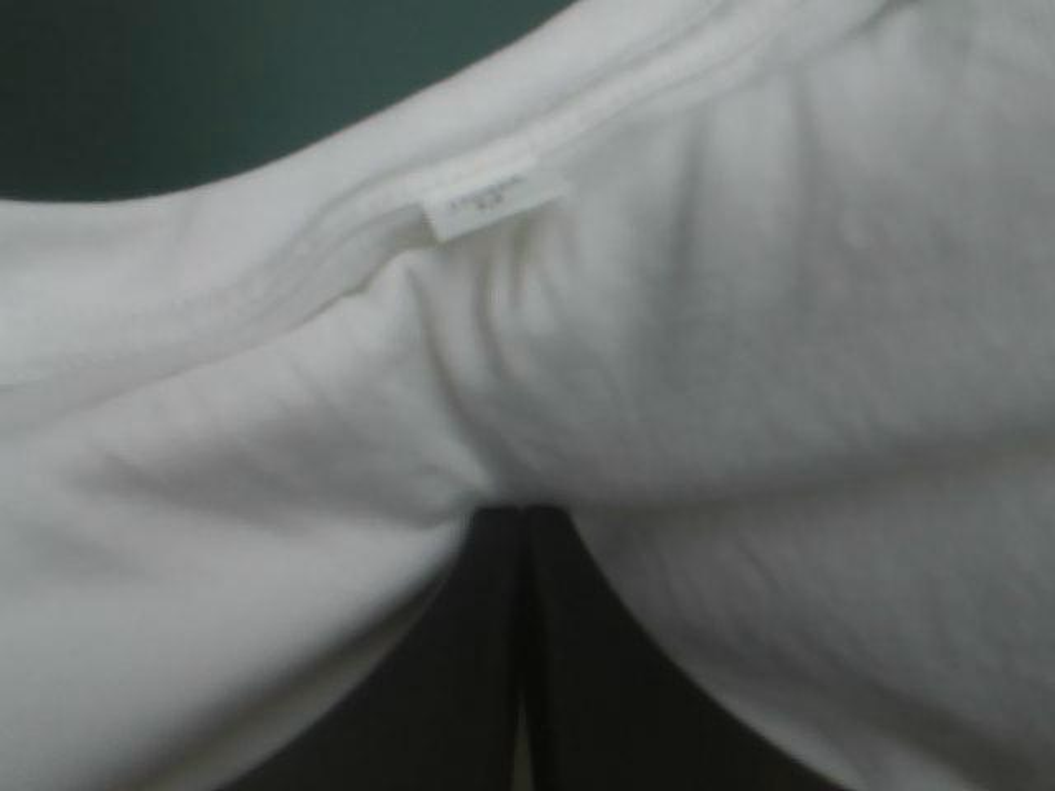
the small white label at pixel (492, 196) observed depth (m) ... 0.116
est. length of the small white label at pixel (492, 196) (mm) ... 20
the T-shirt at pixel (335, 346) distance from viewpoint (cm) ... 11.0
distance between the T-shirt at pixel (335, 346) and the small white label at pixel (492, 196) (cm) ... 3.1
